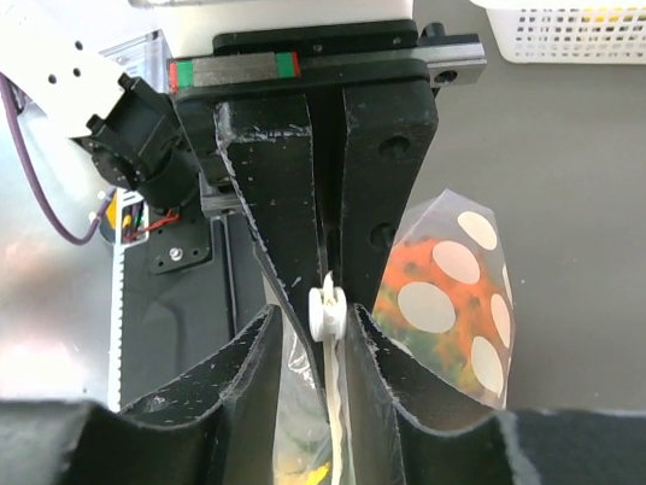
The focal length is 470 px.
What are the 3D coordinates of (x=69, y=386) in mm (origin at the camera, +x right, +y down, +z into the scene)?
(-255, 145, 468)

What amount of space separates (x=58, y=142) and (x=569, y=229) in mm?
639

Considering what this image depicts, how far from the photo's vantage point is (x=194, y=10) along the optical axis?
103mm

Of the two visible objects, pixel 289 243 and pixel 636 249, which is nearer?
pixel 289 243

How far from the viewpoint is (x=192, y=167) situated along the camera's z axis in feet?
1.709

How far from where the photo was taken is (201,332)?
1.481ft

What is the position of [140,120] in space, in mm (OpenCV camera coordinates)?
(-161, -108, 416)

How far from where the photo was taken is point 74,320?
504mm

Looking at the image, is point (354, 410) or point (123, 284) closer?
point (354, 410)

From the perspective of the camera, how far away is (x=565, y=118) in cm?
45.1

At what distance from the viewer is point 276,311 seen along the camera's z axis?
0.136m

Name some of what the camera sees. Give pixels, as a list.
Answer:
- dotted bag (451, 302)

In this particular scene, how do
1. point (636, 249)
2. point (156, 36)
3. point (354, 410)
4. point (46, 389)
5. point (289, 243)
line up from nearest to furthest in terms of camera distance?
point (354, 410), point (289, 243), point (636, 249), point (46, 389), point (156, 36)

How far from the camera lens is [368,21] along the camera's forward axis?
11.1 centimetres

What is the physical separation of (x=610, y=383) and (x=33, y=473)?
39.9 centimetres

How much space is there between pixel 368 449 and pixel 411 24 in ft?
0.307

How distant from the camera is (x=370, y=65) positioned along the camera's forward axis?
0.361 feet

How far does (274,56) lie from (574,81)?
459mm
